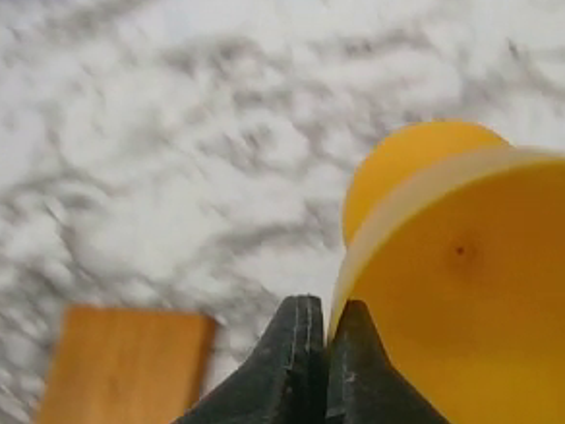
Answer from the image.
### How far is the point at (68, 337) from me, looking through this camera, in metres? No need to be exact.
Somewhere near 0.57 metres.

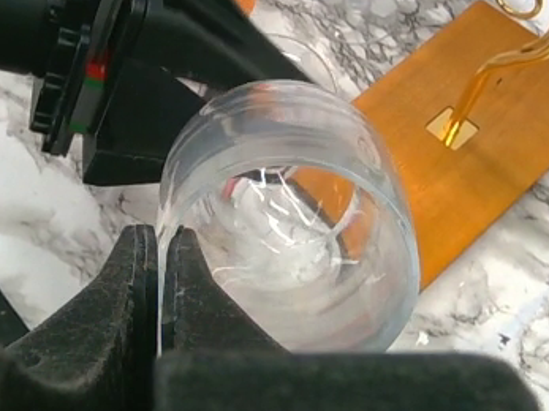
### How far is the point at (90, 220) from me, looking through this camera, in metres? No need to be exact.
Somewhere near 0.41 metres.

